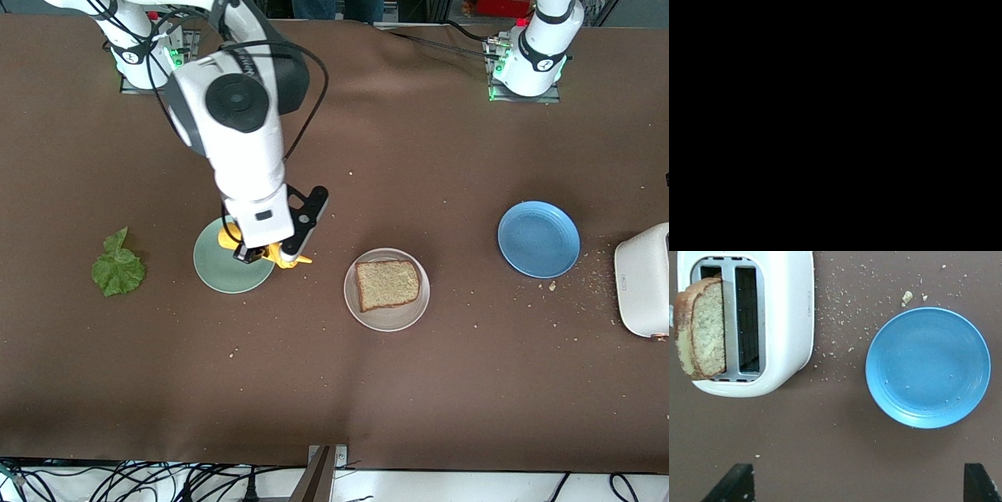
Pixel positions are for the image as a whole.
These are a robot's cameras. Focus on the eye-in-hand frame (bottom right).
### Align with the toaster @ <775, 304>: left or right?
Left

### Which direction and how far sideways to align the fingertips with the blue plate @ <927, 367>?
8.3 centimetres to the right

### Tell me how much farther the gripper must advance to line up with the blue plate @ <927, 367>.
Approximately 42.0 centimetres

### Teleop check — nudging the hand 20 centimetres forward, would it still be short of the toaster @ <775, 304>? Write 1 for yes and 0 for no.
1

